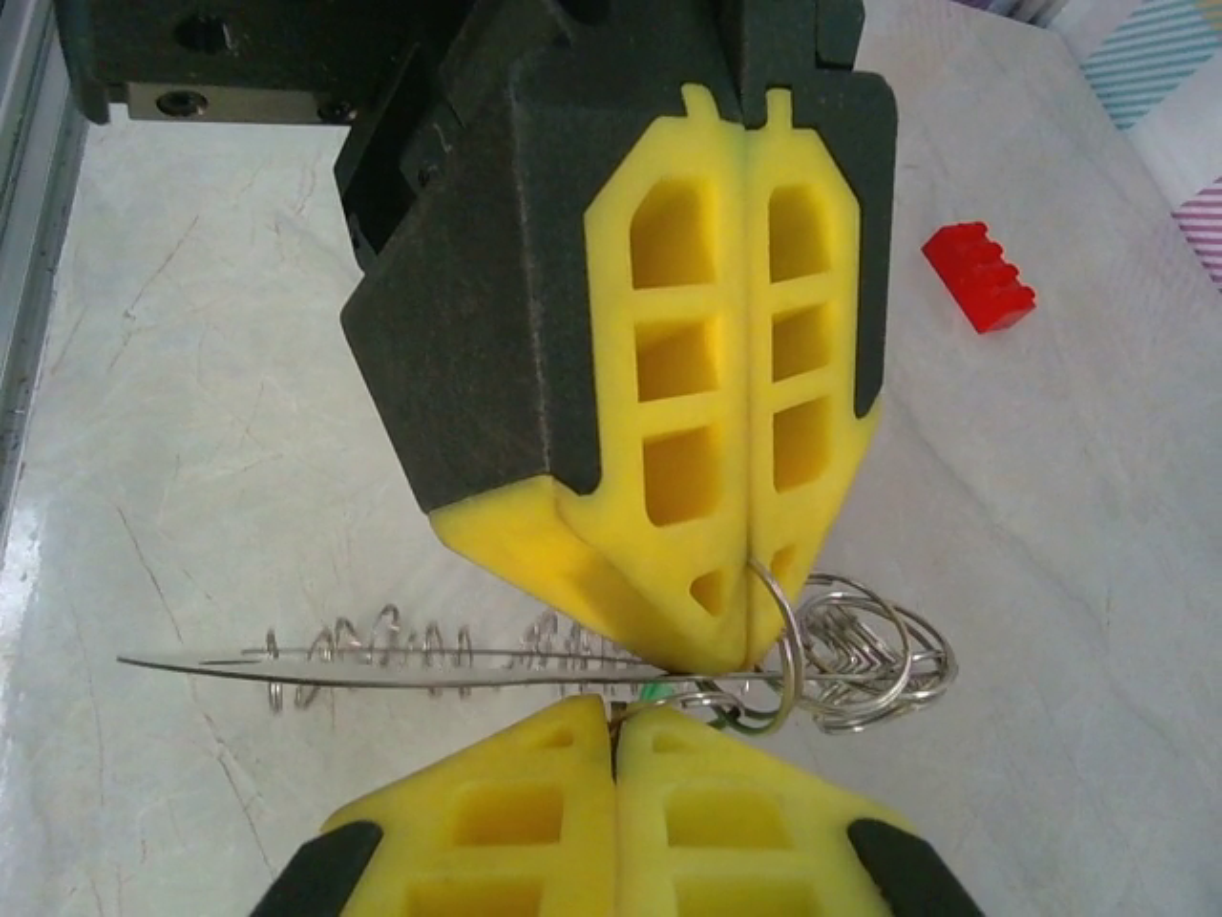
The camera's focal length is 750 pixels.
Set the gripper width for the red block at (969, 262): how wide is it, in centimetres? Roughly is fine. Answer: 4 cm.
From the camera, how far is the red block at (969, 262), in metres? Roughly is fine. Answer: 0.42 m.
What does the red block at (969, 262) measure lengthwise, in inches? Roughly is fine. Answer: 3 in.
